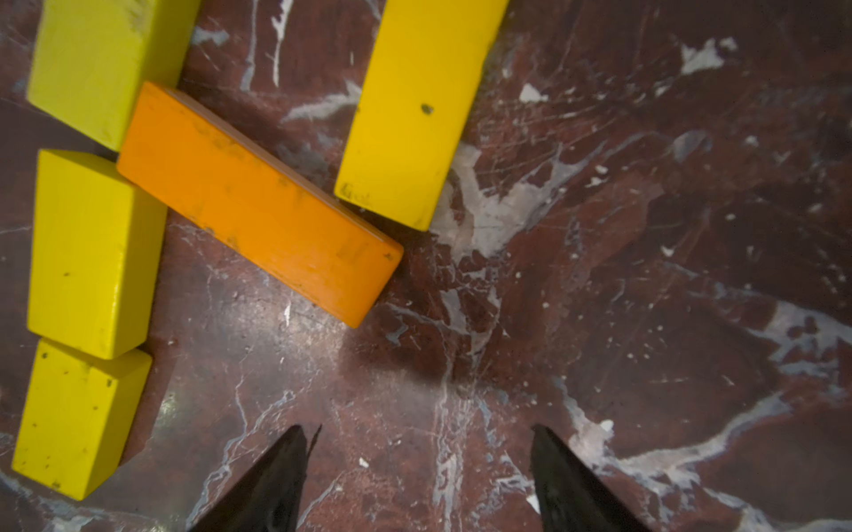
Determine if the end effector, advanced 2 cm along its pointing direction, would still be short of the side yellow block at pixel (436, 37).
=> Yep
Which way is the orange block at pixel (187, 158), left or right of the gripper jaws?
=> left
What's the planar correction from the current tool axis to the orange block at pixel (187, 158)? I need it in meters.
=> 0.069 to the left, 0.075 up
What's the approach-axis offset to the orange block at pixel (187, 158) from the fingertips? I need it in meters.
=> 0.031
